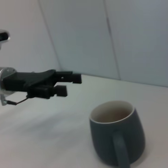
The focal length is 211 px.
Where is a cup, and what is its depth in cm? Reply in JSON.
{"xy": [118, 136], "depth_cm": 33.1}
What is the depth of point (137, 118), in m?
0.356
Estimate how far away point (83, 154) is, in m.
0.424
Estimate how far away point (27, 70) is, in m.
0.947
